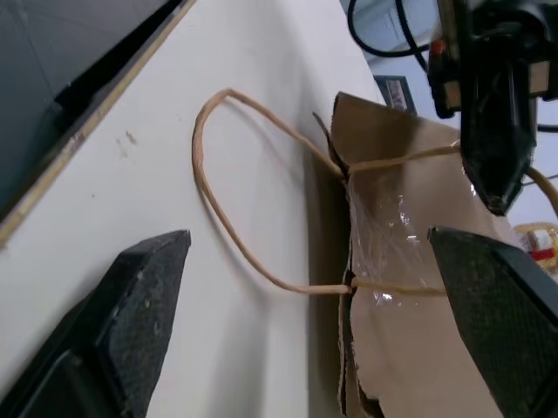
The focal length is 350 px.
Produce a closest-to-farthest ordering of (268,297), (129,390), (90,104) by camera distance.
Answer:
(129,390), (90,104), (268,297)

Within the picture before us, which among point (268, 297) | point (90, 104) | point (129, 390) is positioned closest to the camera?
point (129, 390)

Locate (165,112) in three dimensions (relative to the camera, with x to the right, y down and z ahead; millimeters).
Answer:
(-39, -35, 122)

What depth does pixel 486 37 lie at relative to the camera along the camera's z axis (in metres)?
0.167

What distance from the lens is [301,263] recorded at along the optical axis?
183 mm

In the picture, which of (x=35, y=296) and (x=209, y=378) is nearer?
(x=35, y=296)

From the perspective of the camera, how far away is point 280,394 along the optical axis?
134 mm

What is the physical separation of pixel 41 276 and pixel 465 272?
0.098 m

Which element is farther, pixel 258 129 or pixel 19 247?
pixel 258 129

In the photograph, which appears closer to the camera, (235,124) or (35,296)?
(35,296)

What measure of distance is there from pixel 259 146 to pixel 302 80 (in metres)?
0.131

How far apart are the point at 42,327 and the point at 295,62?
10.46 inches

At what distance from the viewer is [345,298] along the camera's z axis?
15.9 centimetres

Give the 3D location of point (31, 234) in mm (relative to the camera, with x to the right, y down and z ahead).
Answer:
(-53, 5, 74)

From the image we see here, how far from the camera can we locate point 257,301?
0.140m

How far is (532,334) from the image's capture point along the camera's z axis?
0.062 metres

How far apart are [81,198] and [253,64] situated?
0.491ft

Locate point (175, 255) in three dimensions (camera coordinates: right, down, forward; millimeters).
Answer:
(-25, 11, 86)

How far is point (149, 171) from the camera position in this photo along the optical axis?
10.7 centimetres

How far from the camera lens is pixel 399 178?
0.218 metres

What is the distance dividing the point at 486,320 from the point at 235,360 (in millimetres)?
79

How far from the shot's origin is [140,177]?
10.4 centimetres

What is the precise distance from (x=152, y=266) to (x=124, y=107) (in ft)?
0.190
